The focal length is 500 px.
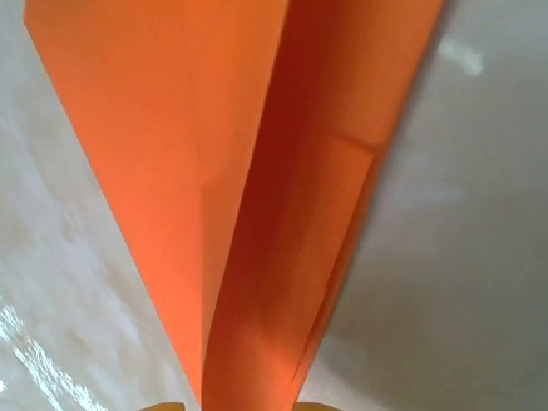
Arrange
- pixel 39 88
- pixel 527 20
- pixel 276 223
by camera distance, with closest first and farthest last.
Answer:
pixel 527 20, pixel 276 223, pixel 39 88

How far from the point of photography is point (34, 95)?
0.428 feet

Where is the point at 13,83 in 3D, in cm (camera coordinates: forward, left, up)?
(13.4, 7.2, 3.4)

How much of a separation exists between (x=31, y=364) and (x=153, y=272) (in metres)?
0.071

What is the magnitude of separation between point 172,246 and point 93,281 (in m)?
0.033

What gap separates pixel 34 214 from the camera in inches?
5.50

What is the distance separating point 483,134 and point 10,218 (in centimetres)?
13.1

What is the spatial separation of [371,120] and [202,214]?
4.2cm

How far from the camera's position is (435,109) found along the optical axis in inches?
3.36

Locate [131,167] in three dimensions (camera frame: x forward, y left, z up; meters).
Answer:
(0.117, 0.034, 0.009)

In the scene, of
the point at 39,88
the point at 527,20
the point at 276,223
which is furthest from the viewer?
the point at 39,88

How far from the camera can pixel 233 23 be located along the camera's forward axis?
0.096 m

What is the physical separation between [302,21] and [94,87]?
0.056m

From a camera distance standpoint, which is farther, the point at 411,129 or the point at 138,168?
the point at 138,168

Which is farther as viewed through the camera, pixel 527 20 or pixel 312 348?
pixel 312 348

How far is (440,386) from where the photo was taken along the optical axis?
0.305ft

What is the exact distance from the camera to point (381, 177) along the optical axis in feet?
0.300

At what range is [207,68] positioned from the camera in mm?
101

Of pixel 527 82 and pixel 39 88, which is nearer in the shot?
pixel 527 82

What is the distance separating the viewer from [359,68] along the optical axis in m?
0.088

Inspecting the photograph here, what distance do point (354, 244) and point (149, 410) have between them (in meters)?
0.048

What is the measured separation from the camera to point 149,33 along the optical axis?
0.349 feet

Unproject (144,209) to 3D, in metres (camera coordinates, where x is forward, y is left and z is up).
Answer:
(0.118, 0.031, -0.001)
